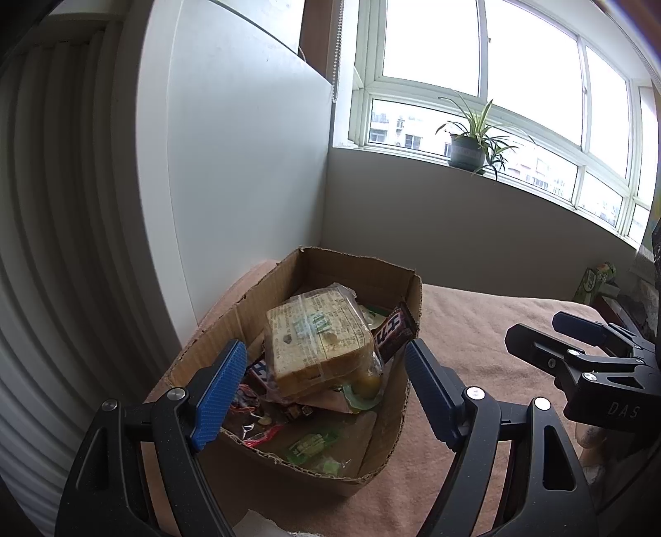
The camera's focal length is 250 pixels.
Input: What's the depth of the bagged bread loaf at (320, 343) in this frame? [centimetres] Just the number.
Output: 19.2
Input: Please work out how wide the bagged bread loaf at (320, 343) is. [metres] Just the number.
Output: 0.085
